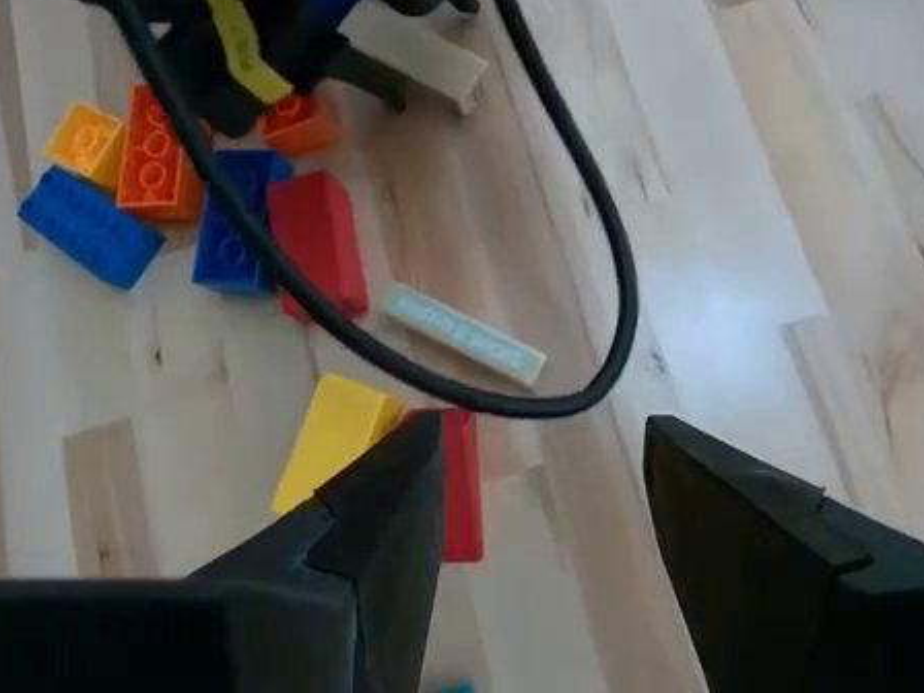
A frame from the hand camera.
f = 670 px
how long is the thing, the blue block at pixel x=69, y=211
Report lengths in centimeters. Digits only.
6.7
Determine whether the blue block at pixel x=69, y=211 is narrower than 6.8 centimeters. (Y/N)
Y
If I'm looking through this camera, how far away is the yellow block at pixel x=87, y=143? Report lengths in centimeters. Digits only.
32.7
